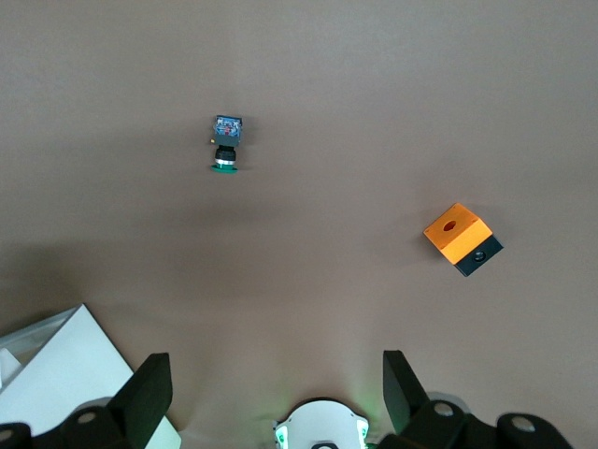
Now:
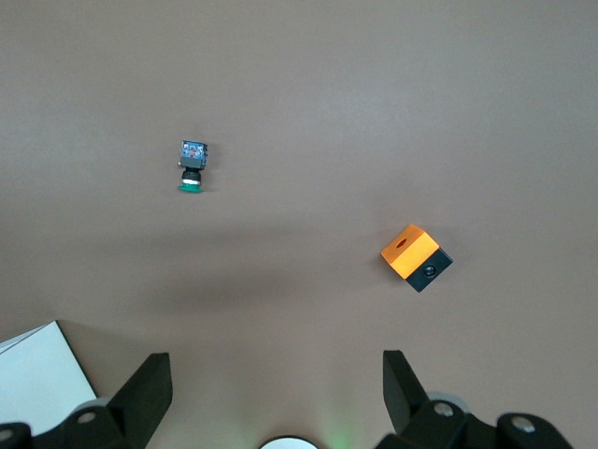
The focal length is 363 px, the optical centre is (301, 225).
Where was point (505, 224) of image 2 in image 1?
[552, 203]
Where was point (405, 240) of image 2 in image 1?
[453, 223]
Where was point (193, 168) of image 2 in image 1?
[228, 147]
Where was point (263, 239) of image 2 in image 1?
[302, 220]
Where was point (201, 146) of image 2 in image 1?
[237, 121]
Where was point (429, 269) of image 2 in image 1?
[478, 255]
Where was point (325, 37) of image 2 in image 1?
out of view
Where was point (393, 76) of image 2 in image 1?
[457, 39]
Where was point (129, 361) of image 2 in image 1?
[163, 339]
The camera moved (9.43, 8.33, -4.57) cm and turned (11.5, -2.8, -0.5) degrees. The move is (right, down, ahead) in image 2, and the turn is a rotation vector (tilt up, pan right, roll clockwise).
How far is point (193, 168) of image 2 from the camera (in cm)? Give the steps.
Match in image 1: (228, 147)
Lens distortion: small
With the camera's turn undone = (228, 147) rotated by (-11.5, 2.8, 0.5) degrees = (248, 221)
Disparity in x = 248 - 193 = 55 px
Pixels from centre = 248 - 301 = -53 px
Depth = (focal length * move right - pixels from centre * move ahead) / disparity = (363 * 9.43 - (-53) * (-4.57)) / 55 = (3423.09 - 242.21) / 55 = 3180.88 / 55 = 57.8 cm
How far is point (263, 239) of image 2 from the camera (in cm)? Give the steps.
Match in image 1: (302, 220)
Lens distortion: small
With the camera's turn undone = (302, 220) rotated by (-11.5, 2.8, 0.5) degrees = (320, 294)
Disparity in x = 320 - 263 = 57 px
Pixels from centre = 320 - 301 = 19 px
Depth = (focal length * move right - pixels from centre * move ahead) / disparity = (363 * 9.43 - 19 * (-4.57)) / 57 = (3423.09 - (-86.83)) / 57 = 3509.92 / 57 = 61.6 cm
